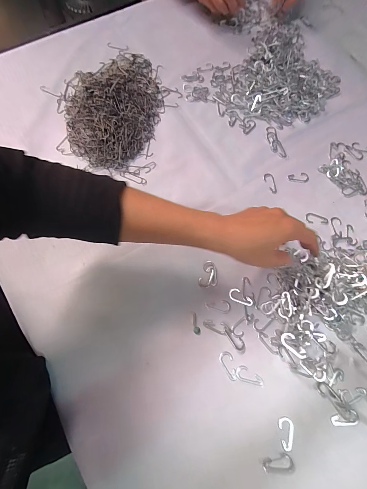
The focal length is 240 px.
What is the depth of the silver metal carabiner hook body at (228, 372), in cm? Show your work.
Edges: (225, 351), (231, 381)
Actual size ≈ 4.2 cm
Size in the image = √((231 − 225)² + (381 − 351)²) = 31 px
Distance from the camera = focal length × actual size / size in the image = 240 × 4.2 / 31 = 32.5 cm
